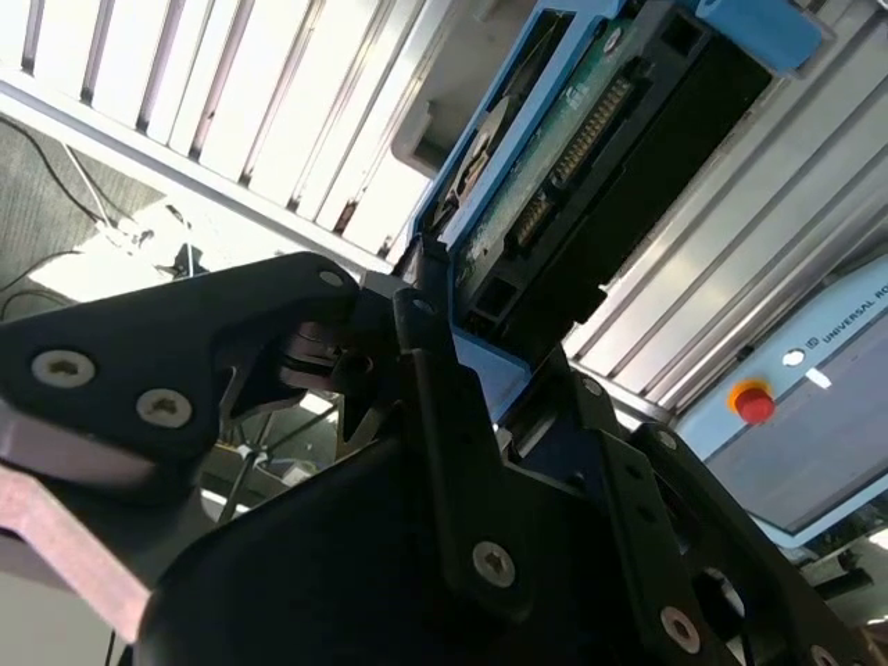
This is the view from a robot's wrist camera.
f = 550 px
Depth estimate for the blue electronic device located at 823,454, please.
20.3 inches
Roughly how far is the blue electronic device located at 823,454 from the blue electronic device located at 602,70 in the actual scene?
21.4 inches
